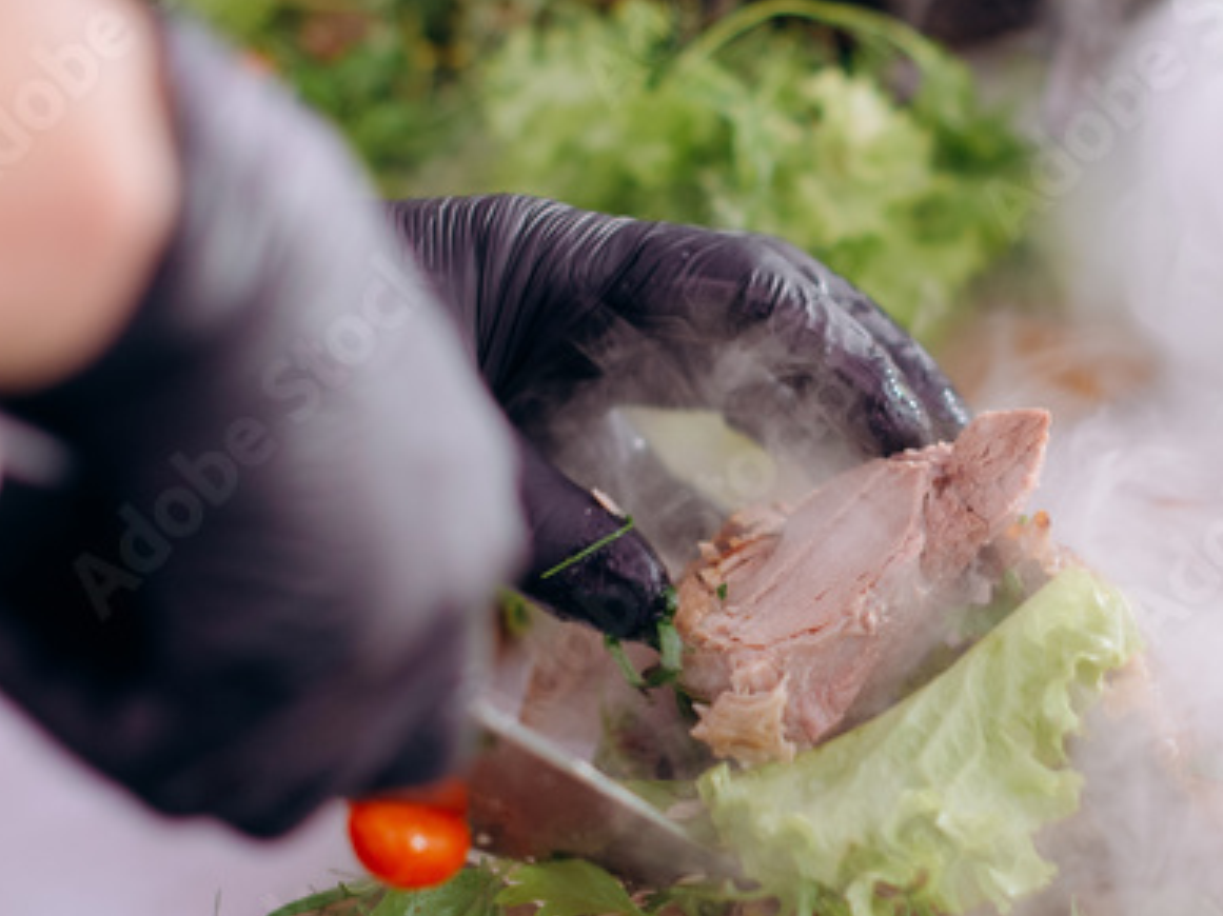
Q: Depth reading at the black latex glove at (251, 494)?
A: About 461mm.
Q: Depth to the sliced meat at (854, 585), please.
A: About 639mm.
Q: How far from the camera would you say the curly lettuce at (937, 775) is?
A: About 629mm.
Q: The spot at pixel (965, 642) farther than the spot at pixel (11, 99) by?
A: About 258mm.
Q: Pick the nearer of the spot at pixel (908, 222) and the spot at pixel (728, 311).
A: The spot at pixel (728, 311).
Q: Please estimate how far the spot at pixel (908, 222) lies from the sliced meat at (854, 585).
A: About 252mm.
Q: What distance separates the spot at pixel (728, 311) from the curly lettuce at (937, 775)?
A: About 112mm.
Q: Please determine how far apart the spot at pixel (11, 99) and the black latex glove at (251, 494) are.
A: About 79mm.
